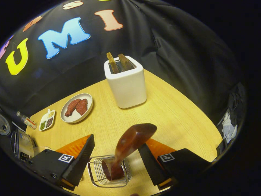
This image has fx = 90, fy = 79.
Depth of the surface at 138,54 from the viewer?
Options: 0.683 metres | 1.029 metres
0.683 metres
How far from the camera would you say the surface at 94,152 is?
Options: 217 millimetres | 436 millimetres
217 millimetres
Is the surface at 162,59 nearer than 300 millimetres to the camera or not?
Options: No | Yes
No
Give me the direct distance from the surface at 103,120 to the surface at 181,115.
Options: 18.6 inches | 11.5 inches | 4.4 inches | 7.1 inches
11.5 inches
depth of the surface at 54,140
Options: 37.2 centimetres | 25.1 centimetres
25.1 centimetres
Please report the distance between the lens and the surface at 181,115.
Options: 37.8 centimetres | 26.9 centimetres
26.9 centimetres
